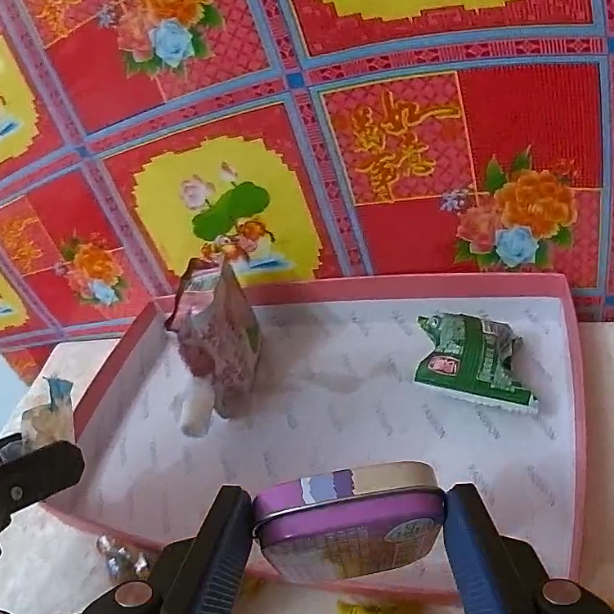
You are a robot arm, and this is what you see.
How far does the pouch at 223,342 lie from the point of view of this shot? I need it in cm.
approx. 26.2 cm
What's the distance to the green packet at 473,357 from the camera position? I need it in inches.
approx. 8.6 in
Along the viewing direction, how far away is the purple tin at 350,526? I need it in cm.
approx. 11.0 cm
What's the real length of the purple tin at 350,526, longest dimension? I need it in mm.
approx. 45 mm
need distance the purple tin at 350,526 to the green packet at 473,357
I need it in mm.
approx. 128 mm
